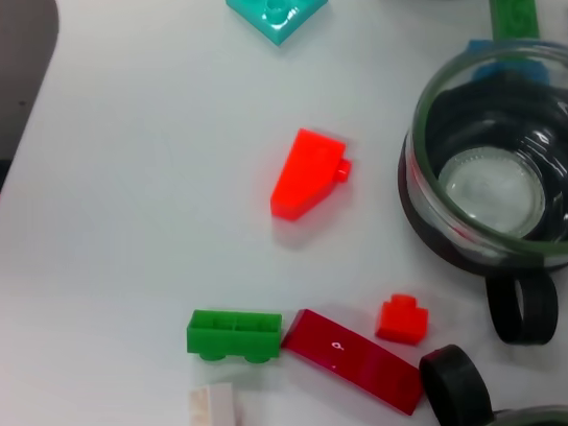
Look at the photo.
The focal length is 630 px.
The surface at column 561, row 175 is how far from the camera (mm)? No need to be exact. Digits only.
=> 233
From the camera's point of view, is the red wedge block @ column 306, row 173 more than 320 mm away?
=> No.
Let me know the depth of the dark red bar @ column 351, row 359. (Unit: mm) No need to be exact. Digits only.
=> 210
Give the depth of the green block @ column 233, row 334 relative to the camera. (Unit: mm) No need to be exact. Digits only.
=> 208
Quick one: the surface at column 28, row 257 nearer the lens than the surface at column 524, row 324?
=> No.
